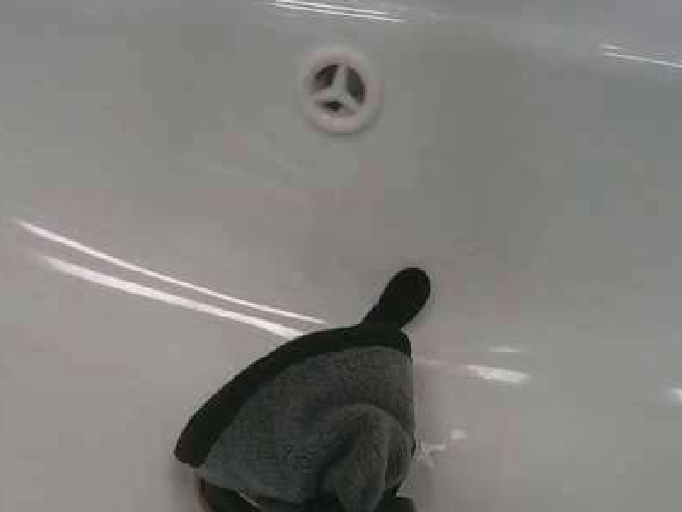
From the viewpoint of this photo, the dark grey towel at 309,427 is 7.5 inches away.
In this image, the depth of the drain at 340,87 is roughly 8.7 inches.
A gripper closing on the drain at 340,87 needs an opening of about 1.0 inches.
